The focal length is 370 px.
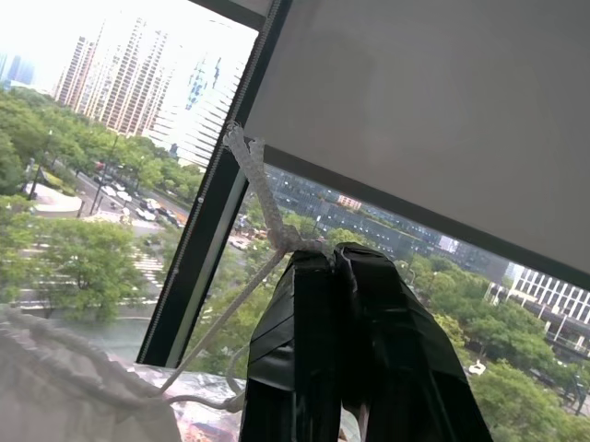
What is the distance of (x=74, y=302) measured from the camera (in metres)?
1.022

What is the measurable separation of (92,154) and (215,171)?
0.539 m

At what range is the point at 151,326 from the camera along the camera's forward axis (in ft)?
2.068

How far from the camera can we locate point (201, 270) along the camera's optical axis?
0.681 metres

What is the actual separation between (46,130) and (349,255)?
1.149 meters

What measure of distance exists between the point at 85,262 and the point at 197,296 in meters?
0.515

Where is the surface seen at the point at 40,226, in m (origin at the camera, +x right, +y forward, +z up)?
(-0.694, 0.996, -0.017)

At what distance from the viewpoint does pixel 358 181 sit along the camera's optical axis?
0.637 meters

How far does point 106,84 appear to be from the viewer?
958 mm

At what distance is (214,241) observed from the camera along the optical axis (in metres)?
0.687

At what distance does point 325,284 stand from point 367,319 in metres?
0.016

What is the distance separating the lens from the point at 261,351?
0.064 meters

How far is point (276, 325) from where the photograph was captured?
0.067 m

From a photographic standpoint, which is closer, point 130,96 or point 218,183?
point 218,183

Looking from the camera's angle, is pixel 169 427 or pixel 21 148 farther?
pixel 21 148

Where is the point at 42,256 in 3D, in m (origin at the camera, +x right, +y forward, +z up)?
(-0.695, 1.009, -0.100)

